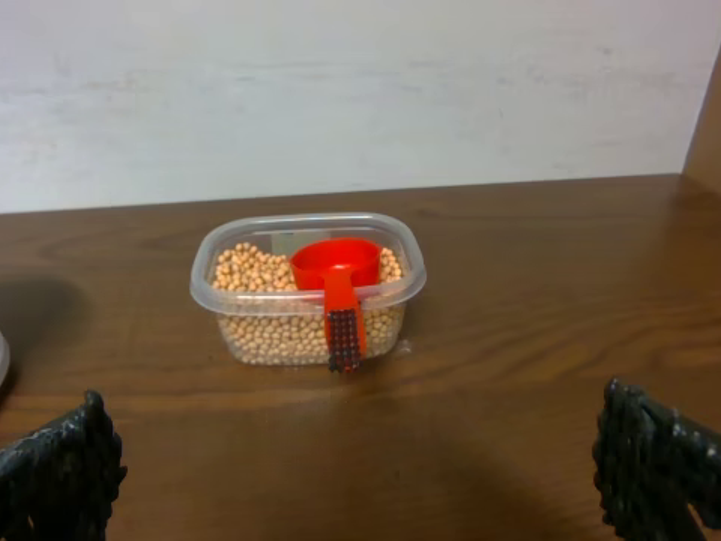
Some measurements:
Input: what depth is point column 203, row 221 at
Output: 54.7 centimetres
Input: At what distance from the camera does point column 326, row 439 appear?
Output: 29.6 centimetres
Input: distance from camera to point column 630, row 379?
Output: 34.1 centimetres
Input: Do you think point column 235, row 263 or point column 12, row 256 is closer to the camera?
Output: point column 235, row 263
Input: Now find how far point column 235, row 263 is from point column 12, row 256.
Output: 28.4 centimetres
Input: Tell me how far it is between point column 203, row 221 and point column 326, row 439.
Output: 33.6 centimetres
